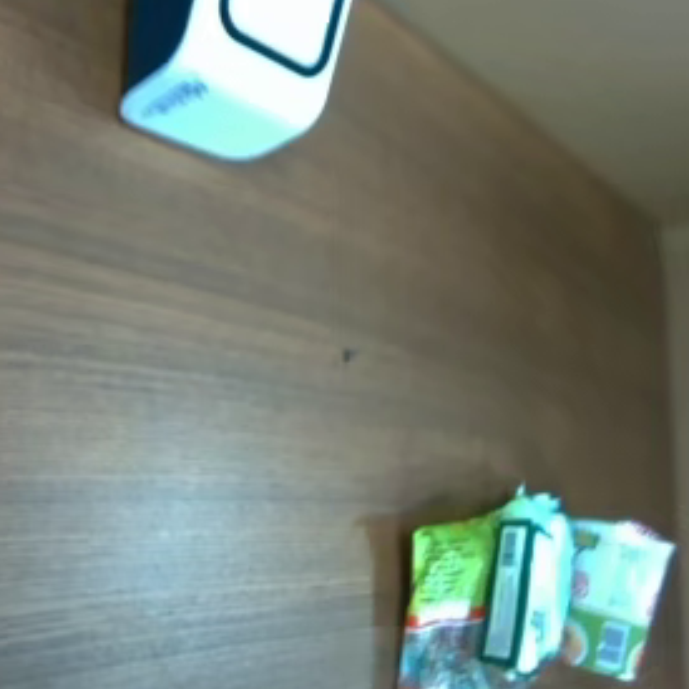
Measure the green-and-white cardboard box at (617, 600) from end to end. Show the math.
True size ≈ 11.1 cm
Edge pixels: (613, 674), (623, 523)
Size in the image = sqrt((623 - 613)^2 + (674 - 523)^2) = 151 px
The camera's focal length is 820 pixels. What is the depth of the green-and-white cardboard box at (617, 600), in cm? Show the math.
Distance from the camera = focal length * true size / size in the image = 820 * 11.1 / 151 = 60.3 cm
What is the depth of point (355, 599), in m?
0.466
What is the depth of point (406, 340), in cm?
53.5
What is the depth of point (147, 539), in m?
0.358
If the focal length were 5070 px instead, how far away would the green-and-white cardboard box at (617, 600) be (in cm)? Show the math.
Distance from the camera = focal length * true size / size in the image = 5070 * 11.1 / 151 = 372.7 cm
